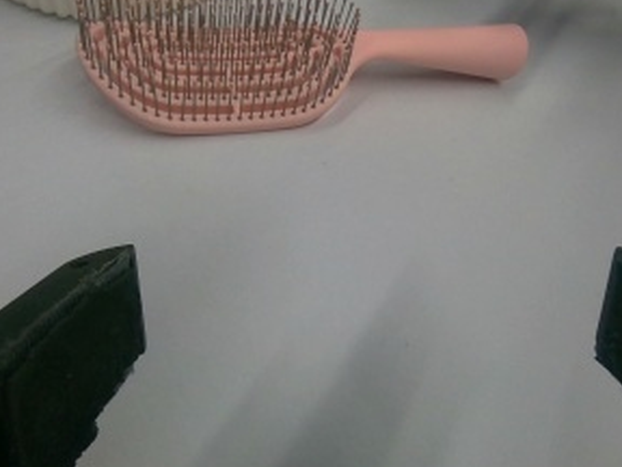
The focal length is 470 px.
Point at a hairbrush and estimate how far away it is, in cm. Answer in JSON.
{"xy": [225, 63], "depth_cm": 21.7}
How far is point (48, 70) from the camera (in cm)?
20.8
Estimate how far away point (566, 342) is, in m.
0.179
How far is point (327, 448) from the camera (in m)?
0.138
